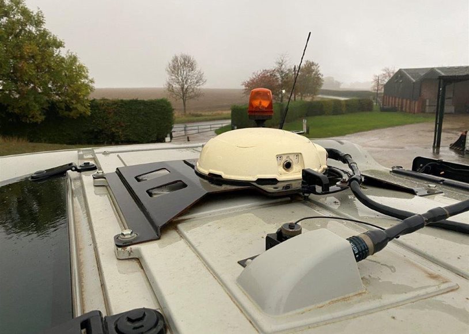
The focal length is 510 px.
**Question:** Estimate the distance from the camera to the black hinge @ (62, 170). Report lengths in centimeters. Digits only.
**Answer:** 142

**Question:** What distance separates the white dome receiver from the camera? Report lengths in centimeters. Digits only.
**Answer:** 107

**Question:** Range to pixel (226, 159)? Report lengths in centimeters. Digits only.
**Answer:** 108

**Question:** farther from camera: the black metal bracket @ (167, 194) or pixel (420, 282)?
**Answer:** black metal bracket @ (167, 194)

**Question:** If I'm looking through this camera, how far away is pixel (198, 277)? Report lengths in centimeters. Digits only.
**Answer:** 82

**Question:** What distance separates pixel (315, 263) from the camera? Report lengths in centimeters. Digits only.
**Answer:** 75

